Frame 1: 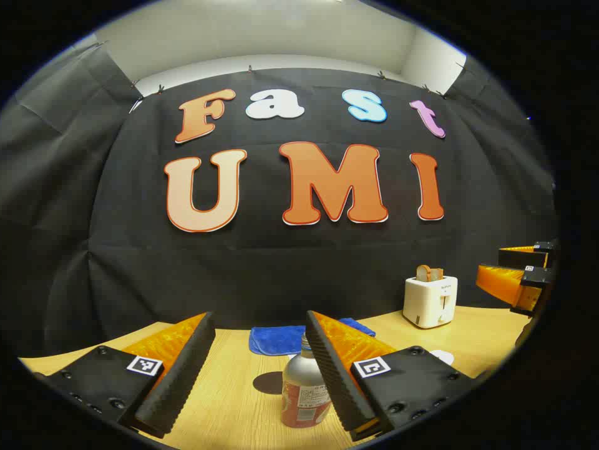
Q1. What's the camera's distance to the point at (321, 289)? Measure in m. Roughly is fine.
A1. 0.59 m

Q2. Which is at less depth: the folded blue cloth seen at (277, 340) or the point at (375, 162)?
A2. the folded blue cloth seen at (277, 340)

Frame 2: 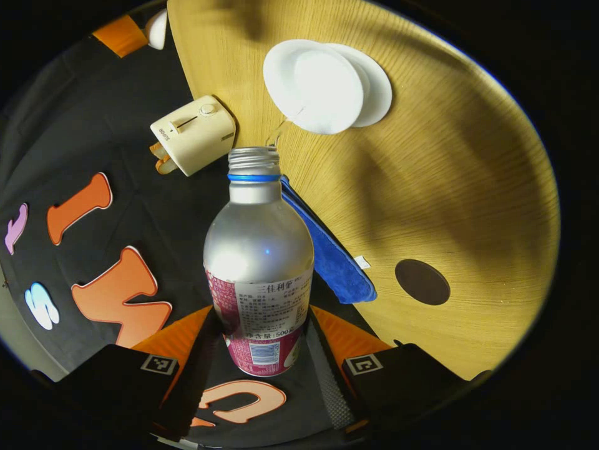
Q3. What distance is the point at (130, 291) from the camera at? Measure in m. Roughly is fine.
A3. 0.35 m

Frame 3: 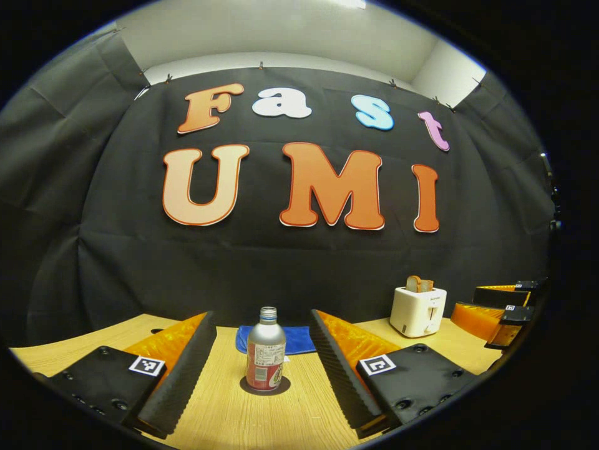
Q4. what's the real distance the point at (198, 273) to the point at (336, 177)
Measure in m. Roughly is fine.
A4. 0.55 m

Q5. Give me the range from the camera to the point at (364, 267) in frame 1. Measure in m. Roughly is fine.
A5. 0.63 m

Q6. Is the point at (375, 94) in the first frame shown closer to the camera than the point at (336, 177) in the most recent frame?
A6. nope

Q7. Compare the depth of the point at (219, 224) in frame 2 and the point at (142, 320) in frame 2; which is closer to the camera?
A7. the point at (219, 224) in frame 2

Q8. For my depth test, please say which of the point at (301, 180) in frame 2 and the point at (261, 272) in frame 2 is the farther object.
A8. the point at (301, 180) in frame 2

